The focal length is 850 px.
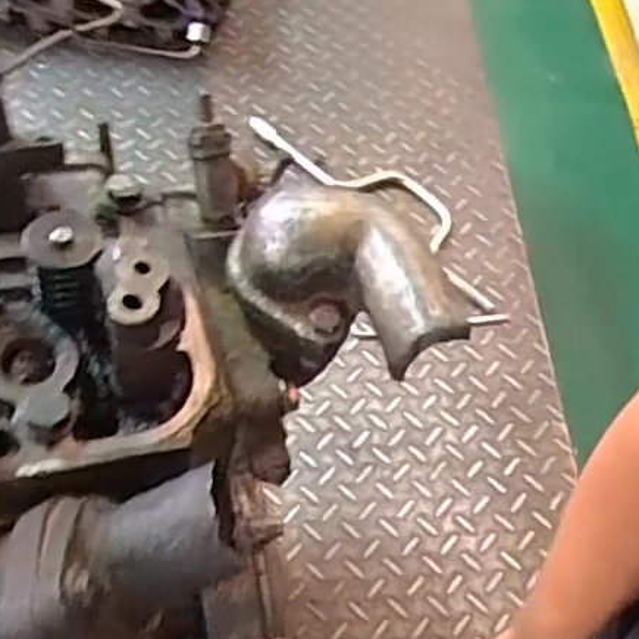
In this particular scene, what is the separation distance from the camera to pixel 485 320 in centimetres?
98.3

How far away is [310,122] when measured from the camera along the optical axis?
1159 mm

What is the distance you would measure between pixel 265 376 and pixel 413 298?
85 mm

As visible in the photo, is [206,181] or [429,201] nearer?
[206,181]

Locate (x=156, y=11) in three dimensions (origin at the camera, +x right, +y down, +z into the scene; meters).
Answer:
(-0.230, -0.435, 1.218)

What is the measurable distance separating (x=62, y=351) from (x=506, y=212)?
79.4 centimetres

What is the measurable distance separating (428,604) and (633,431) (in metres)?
0.400

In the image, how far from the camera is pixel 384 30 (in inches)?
50.36

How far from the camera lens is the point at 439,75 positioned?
121.7cm

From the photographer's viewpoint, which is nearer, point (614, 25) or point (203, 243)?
point (203, 243)

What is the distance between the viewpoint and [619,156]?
207.7cm

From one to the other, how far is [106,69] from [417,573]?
0.802m

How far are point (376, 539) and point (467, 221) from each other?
428 mm

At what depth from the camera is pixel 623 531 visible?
486 millimetres

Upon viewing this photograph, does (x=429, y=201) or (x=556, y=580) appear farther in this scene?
(x=429, y=201)

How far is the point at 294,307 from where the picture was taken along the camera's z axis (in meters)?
0.364

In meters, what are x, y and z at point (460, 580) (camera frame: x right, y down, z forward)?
(0.136, 0.253, 0.816)

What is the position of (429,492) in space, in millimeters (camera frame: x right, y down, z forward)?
(113, 178, 867)

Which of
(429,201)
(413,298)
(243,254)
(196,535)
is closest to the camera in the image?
(196,535)

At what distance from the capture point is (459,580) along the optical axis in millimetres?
816

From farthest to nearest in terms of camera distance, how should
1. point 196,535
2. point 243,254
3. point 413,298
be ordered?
point 243,254, point 413,298, point 196,535

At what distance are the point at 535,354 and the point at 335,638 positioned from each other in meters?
0.384

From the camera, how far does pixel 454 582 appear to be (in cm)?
81.6
